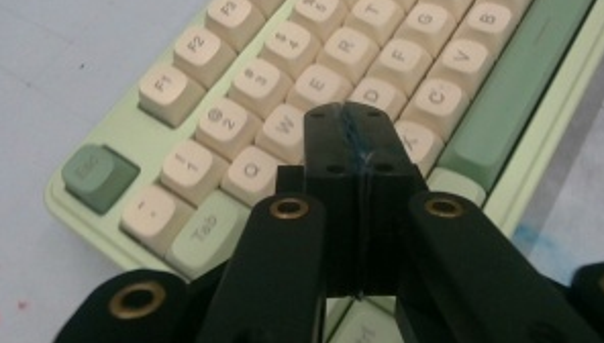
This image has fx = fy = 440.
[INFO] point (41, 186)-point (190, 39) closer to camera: point (190, 39)
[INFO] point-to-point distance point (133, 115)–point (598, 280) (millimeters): 150
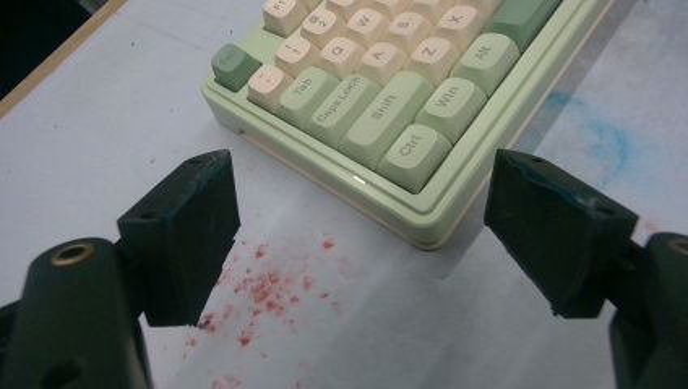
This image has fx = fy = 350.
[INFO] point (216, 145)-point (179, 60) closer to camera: point (216, 145)
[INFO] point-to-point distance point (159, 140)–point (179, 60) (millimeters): 73
